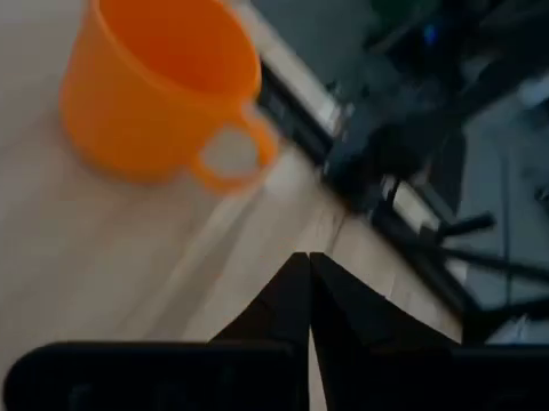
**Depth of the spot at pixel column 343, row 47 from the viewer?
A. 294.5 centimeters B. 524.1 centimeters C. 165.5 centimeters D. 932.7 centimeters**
A.

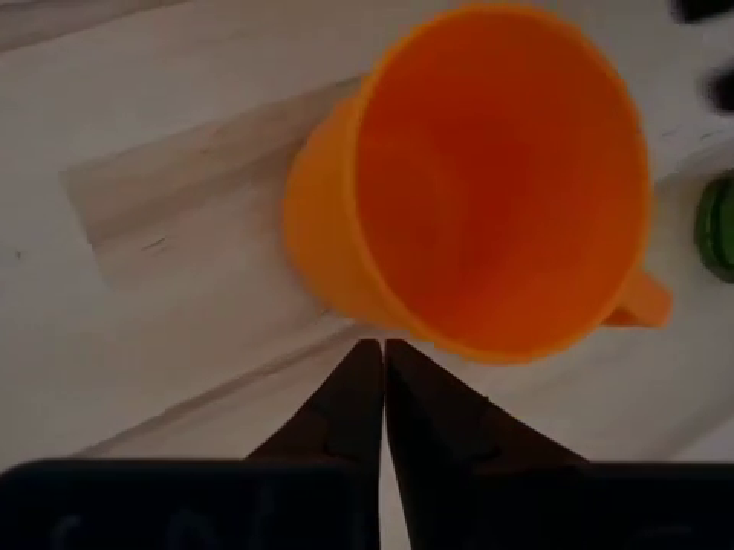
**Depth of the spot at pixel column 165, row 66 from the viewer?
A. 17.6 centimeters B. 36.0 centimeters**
A.

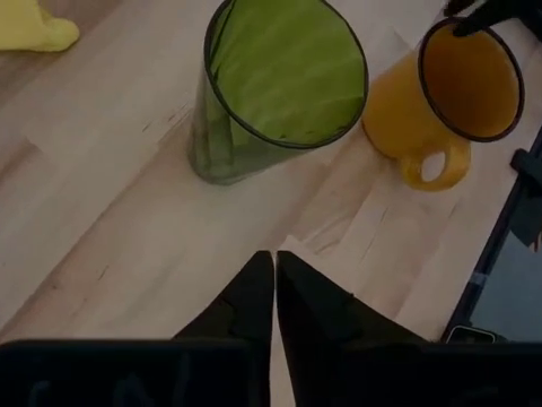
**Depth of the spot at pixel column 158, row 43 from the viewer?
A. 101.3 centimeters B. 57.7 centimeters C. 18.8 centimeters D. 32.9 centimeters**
D.

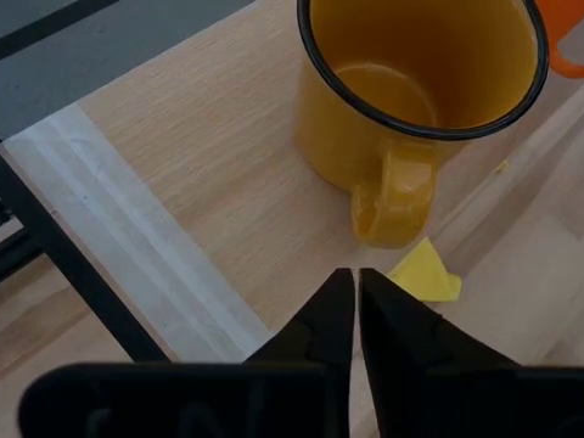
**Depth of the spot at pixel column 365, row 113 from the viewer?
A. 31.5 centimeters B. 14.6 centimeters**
B.

